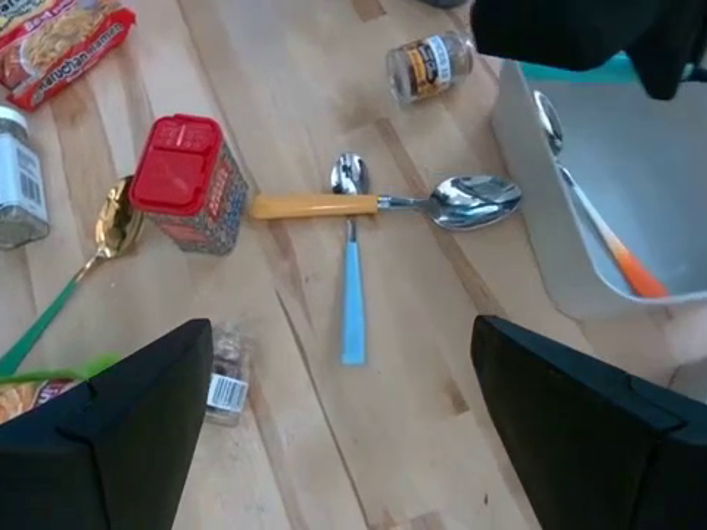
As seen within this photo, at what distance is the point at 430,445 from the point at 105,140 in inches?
13.67

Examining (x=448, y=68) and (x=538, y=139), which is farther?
(x=448, y=68)

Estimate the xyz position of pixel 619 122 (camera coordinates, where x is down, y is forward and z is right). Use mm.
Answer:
(-105, 372, 195)

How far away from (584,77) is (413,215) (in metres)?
0.16

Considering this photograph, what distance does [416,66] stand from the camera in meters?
0.35

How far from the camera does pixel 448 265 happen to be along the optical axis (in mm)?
343

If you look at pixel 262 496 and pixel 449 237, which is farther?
pixel 449 237

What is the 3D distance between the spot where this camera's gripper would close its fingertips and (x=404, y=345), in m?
0.22

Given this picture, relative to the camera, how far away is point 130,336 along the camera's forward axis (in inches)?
13.09

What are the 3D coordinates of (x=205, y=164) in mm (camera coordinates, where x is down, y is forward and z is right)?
(-61, 285, -90)

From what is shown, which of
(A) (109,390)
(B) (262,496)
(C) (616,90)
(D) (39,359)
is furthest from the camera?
(C) (616,90)

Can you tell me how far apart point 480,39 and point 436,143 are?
168mm

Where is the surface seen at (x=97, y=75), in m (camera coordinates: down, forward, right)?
(-0.171, 0.411, -0.230)

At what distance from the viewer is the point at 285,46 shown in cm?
41.2

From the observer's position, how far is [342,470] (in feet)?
0.99

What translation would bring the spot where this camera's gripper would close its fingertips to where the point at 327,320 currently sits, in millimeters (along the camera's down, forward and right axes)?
(20, 223, -19)

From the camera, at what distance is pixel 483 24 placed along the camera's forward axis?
7.90 inches

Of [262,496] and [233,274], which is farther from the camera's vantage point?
[233,274]

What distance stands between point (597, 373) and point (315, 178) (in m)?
0.31

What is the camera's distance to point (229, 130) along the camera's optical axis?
0.39 m

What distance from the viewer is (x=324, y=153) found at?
14.78 inches

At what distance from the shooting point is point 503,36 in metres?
0.20

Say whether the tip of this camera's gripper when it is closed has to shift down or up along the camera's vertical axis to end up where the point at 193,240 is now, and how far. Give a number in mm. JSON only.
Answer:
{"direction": "up", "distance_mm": 35}

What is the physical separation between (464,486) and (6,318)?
34.5 centimetres

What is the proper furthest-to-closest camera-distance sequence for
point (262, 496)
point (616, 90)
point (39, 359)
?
point (616, 90) → point (39, 359) → point (262, 496)

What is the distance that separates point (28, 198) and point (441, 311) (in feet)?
1.04

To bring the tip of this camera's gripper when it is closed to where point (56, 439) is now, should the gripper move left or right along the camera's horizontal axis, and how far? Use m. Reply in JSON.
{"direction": "left", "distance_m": 0.036}
